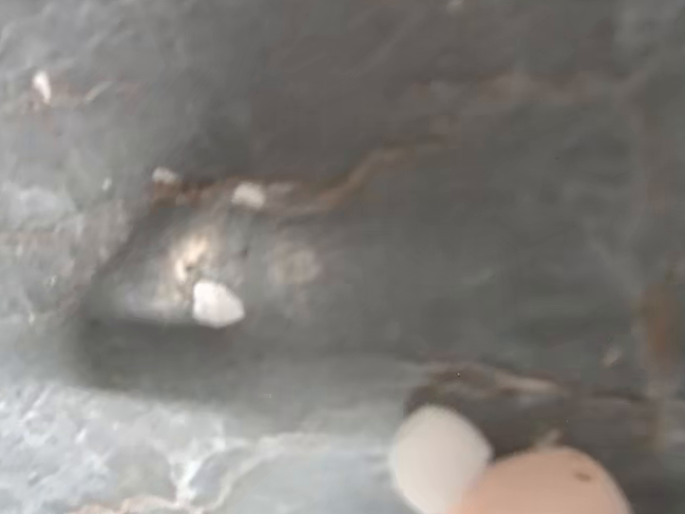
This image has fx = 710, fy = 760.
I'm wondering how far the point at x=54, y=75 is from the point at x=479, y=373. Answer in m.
0.066
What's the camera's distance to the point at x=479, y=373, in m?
0.096
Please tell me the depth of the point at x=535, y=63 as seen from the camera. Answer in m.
0.078
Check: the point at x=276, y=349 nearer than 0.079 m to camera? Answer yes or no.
No.
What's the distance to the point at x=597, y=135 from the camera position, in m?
0.081
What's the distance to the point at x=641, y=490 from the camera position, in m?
0.099
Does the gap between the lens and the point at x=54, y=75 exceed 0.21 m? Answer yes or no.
No.
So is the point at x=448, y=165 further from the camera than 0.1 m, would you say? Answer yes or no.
No.
